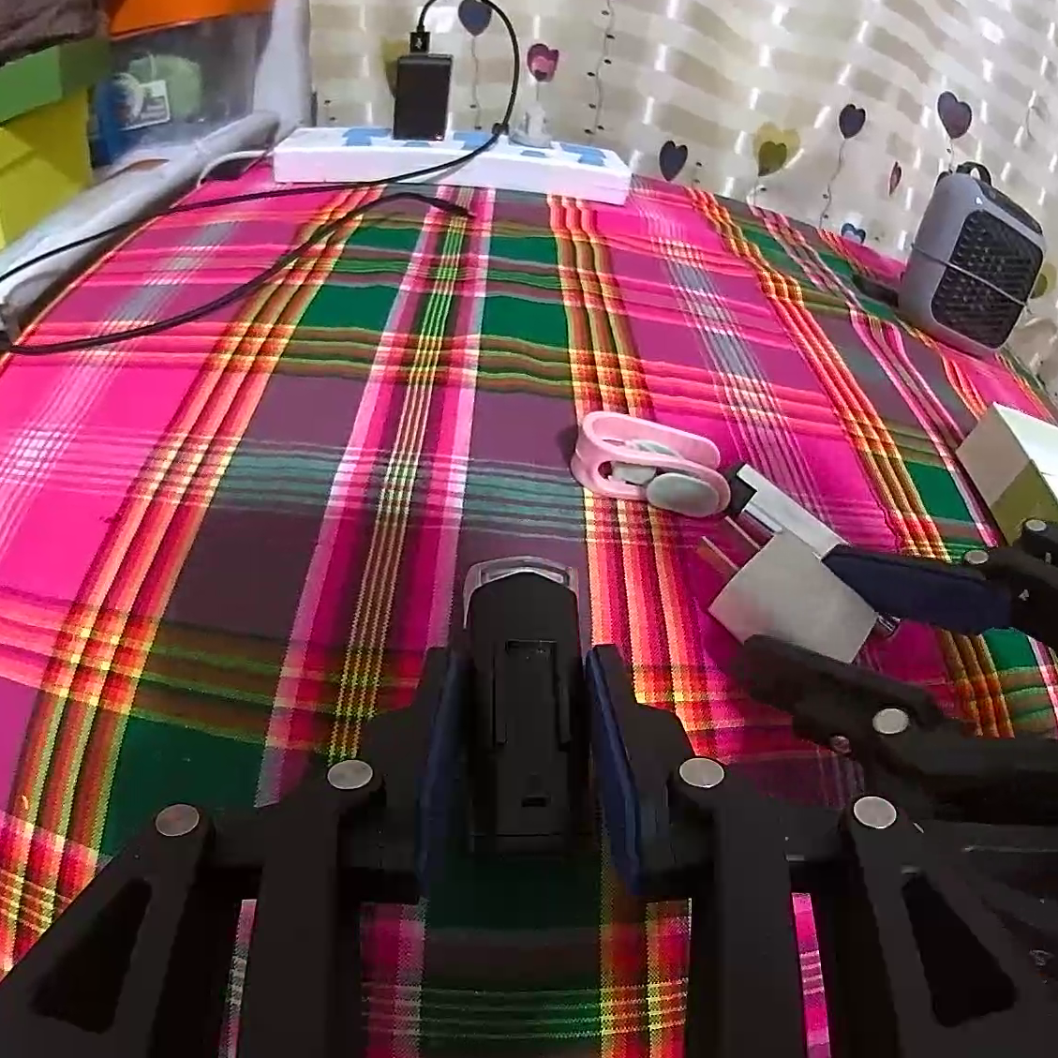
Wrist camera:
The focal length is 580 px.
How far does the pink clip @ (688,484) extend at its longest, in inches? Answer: About 2 in
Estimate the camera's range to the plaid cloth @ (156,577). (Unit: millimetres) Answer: About 135 mm
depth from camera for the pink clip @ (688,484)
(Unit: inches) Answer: About 7 in
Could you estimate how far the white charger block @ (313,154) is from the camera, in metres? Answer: About 0.32 m
